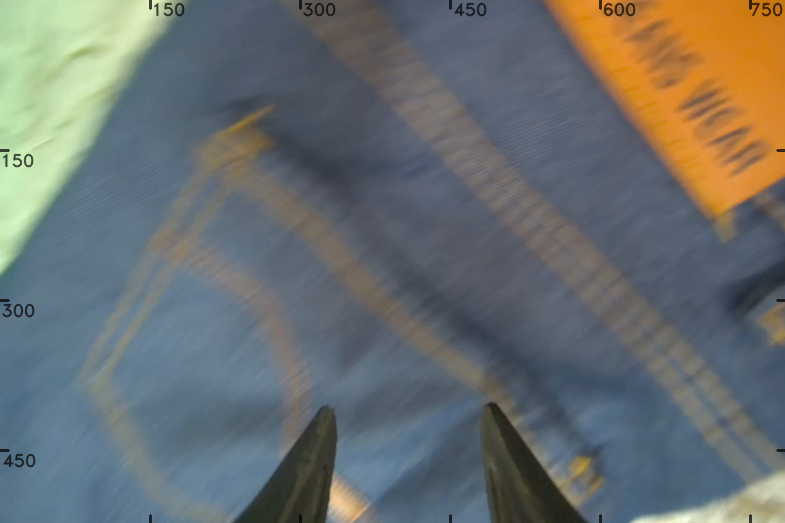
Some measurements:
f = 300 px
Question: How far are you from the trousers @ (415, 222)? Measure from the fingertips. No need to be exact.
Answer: 6 centimeters

